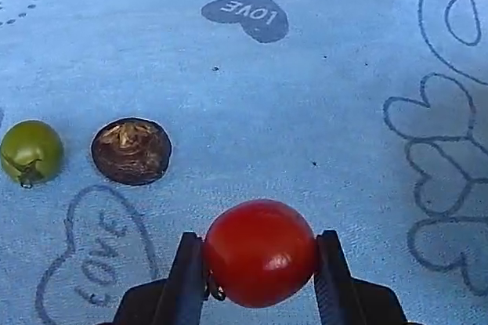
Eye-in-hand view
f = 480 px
Subtracting the camera distance of the green tomato at (30, 152) from that of the red tomato at (262, 247), is the result positive or negative?
negative
If a caption for this image read 'the red tomato at (262, 247) is on the left, the green tomato at (30, 152) is on the right', would the caption contain an error?
yes
If only the left half of the picture were blacked out, would the green tomato at (30, 152) be mostly blacked out too?
yes
Is it false that the green tomato at (30, 152) is closer to the camera than the red tomato at (262, 247)?
yes
